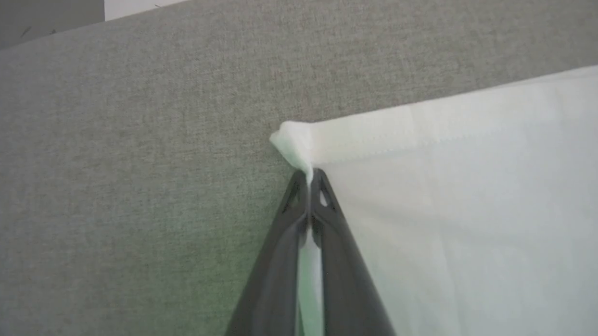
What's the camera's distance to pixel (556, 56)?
Approximately 9.4 cm
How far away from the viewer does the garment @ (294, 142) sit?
Approximately 9.7 cm
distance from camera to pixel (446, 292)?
Approximately 9.4 cm
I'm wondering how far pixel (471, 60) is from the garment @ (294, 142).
Approximately 8.3 cm
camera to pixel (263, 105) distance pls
Approximately 10.2 cm
